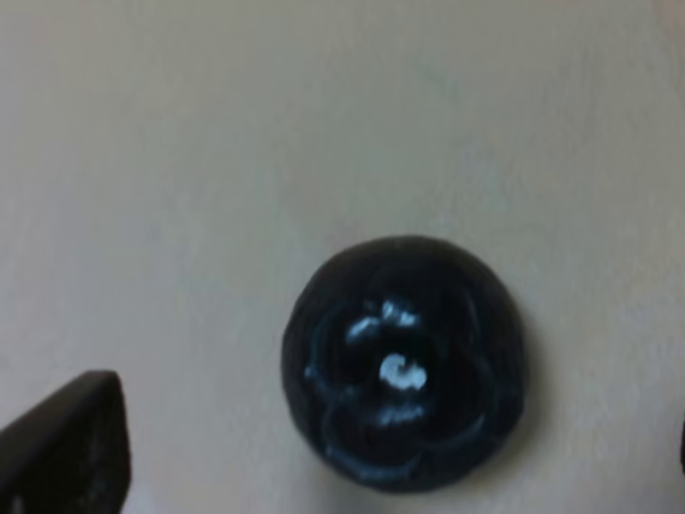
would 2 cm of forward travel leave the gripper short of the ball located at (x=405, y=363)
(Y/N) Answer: Y
